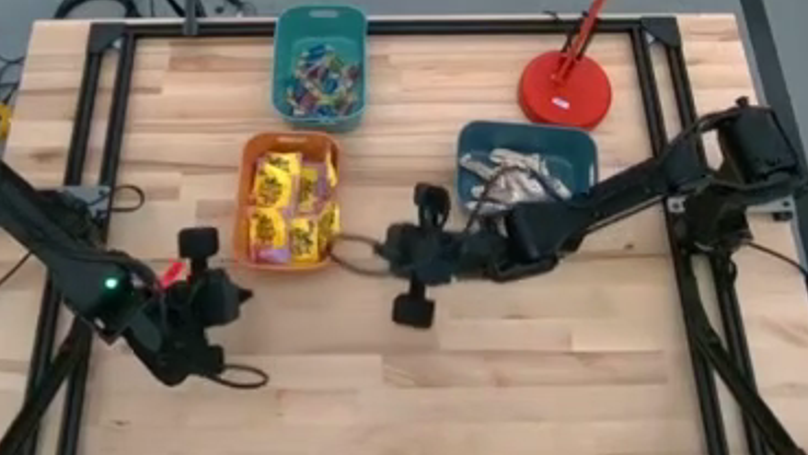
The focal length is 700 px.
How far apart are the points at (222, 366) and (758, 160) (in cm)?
65.6
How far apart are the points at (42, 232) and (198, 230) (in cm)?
20.6
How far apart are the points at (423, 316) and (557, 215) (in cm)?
22.8
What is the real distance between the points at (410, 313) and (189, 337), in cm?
26.7
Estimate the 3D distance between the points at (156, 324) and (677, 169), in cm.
57.2
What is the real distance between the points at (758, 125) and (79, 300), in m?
0.717
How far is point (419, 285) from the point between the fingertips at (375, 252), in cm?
9.8
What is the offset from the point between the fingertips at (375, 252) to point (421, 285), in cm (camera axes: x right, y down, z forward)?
5.9, 2.9, -7.7
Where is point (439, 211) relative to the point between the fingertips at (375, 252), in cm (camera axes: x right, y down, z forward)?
8.4, -6.4, -5.0
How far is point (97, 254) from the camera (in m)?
0.747
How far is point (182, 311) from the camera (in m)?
0.846
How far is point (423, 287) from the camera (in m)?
0.894
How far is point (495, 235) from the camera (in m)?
0.796
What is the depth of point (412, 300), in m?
0.871
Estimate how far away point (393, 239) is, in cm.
84.9
